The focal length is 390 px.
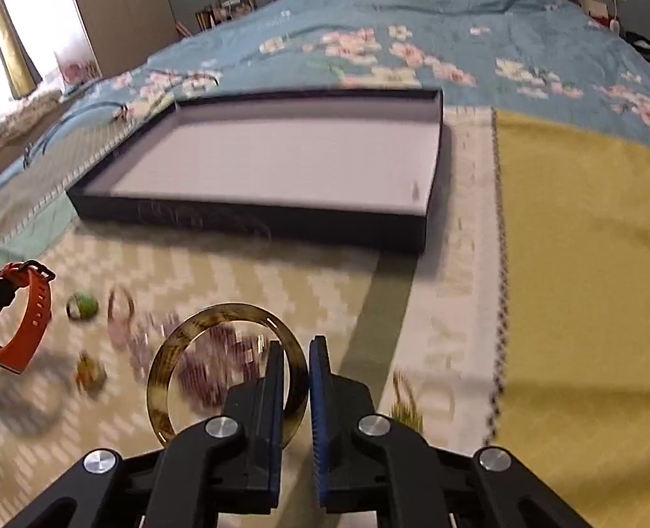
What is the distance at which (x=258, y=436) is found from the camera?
0.074m

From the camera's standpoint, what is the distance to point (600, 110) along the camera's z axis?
19.96 inches

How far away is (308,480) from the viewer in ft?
0.454

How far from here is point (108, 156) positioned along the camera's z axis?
326 mm

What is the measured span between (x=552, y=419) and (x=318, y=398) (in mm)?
116

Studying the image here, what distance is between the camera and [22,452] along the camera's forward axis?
0.147 metres

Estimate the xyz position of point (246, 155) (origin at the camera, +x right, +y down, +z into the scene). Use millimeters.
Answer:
(-68, -95, 329)

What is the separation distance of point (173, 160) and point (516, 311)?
0.321m

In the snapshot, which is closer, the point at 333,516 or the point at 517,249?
the point at 333,516

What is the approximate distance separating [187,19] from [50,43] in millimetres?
1058

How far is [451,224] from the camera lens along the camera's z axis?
0.767ft

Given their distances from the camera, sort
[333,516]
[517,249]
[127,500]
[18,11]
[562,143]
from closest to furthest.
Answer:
[127,500]
[333,516]
[517,249]
[562,143]
[18,11]

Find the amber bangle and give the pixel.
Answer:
[175, 356]

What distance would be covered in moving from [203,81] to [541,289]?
960 mm

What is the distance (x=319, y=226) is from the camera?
0.737 ft

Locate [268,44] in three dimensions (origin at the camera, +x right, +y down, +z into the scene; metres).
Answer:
(-0.138, -0.566, 0.892)

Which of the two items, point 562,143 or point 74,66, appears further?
point 74,66

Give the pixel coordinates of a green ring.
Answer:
[83,305]

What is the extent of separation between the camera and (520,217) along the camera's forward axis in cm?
22.9
